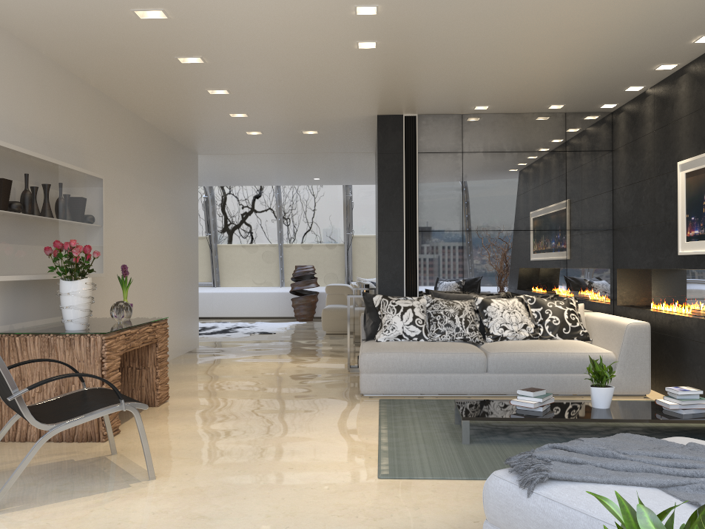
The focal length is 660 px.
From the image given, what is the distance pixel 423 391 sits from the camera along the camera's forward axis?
5960 mm

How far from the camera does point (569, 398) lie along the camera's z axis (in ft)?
19.5

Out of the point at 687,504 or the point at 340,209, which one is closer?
the point at 687,504

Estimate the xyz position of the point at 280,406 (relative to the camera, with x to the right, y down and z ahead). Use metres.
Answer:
(-0.62, 1.22, 5.63)

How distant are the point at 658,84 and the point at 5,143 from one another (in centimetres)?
553

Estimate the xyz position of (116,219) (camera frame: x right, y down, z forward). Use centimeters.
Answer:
(-241, -46, 668)

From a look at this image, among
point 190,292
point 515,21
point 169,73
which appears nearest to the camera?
point 515,21

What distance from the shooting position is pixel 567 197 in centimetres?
731

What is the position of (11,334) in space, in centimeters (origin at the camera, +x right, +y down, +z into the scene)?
(-235, 48, 451)

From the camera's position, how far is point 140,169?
24.2ft

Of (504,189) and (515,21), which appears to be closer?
(515,21)

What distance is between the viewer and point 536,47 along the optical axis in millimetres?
5138

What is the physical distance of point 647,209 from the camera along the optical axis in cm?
639

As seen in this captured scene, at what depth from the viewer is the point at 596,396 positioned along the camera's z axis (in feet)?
15.2

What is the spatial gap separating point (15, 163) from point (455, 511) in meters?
3.61

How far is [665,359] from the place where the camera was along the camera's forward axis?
603cm

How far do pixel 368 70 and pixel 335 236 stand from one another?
9.58 m

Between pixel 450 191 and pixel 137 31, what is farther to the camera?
pixel 450 191

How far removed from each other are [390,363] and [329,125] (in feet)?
10.8

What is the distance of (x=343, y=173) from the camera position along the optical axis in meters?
12.0

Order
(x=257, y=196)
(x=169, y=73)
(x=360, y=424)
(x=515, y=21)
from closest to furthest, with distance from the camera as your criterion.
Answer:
(x=515, y=21) → (x=360, y=424) → (x=169, y=73) → (x=257, y=196)

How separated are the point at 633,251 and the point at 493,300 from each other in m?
1.52

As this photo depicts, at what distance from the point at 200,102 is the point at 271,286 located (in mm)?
9037
